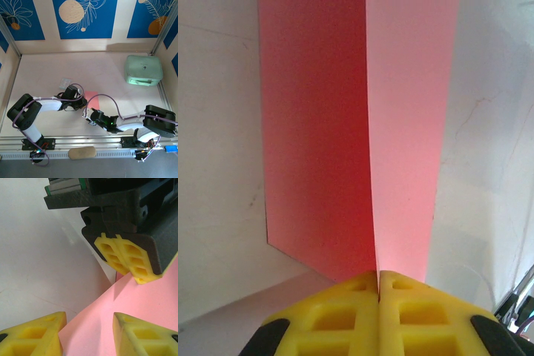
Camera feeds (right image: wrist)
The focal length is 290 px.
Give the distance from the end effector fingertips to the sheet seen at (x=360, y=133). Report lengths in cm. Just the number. 5.0
